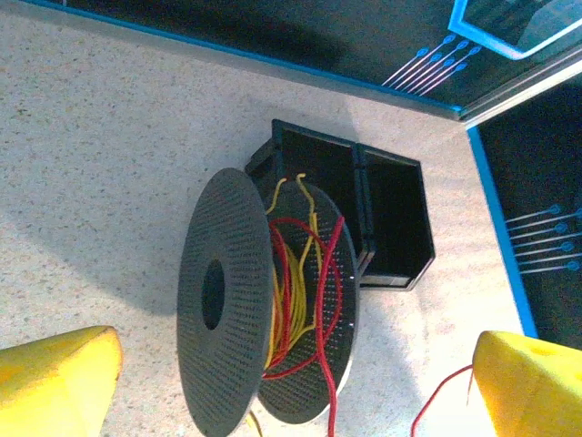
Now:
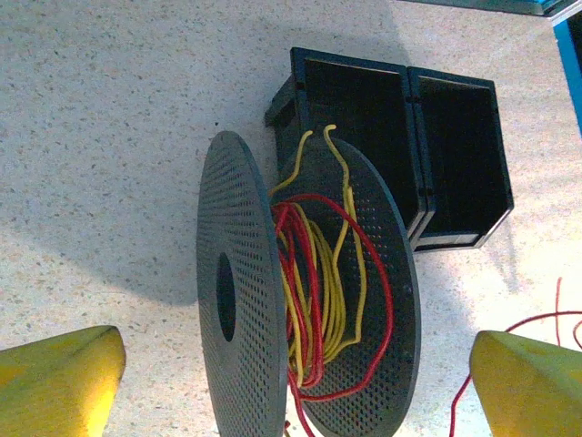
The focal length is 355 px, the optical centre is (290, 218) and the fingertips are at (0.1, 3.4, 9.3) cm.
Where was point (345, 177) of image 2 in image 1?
[311, 208]
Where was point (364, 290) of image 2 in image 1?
[322, 286]
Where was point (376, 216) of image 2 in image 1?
[333, 234]
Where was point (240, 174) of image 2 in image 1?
[241, 195]
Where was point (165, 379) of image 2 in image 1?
[140, 381]
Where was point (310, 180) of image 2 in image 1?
[283, 212]
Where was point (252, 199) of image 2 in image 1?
[252, 212]
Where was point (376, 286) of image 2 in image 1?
[331, 283]
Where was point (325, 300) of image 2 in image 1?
[292, 294]
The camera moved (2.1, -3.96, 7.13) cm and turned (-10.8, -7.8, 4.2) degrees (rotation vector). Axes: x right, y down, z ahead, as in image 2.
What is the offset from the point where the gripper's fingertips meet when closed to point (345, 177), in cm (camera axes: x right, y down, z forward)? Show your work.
In image 1: (311, 208)
Lens distortion: small
Corrected for the turn = (311, 208) rotated by (10.8, 7.8, -4.2) degrees = (358, 136)
Disparity in y = 136 − 177 = -41 px
Pixels from centre = 136 − 218 = -82 px
Depth = (focal length × move down − pixels from centre × move ahead) / disparity = (355 × (-3.96) − (-82) × 7.13) / (-41) = (-1405.8 − (-584.66)) / (-41) = -821.14 / (-41) = 20.0 cm
Right of the camera = (x − centre x) × depth / focal length = (345 − 290) × 20.0 / 355 = 3.1 cm
Down from the camera = (y − centre y) × depth / focal length = (177 − 218) × 20.0 / 355 = -2.3 cm
Offset = (right, down, depth) − fingertips = (3.1, -2.3, 20.0) − (0.1, 3.4, 9.3) = (3.0, -5.7, 10.7) cm
Would closing now pinch that exact spot? no
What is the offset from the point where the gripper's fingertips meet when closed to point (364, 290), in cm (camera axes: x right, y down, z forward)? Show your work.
In image 1: (322, 286)
Lens distortion: small
Corrected for the turn = (322, 286) rotated by (10.8, 7.8, -4.2) degrees = (373, 215)
Disparity in y = 215 − 290 = -75 px
Pixels from centre = 215 − 218 = -3 px
Depth = (focal length × move down − pixels from centre × move ahead) / disparity = (355 × (-3.96) − (-3) × 7.13) / (-75) = (-1405.8 − (-21.39)) / (-75) = -1384.41 / (-75) = 18.5 cm
Right of the camera = (x − centre x) × depth / focal length = (364 − 290) × 18.5 / 355 = 3.9 cm
Down from the camera = (y − centre y) × depth / focal length = (290 − 218) × 18.5 / 355 = 3.8 cm
Offset = (right, down, depth) − fingertips = (3.9, 3.8, 18.5) − (0.1, 3.4, 9.3) = (3.8, 0.4, 9.2) cm
Would closing now pinch that exact spot? no
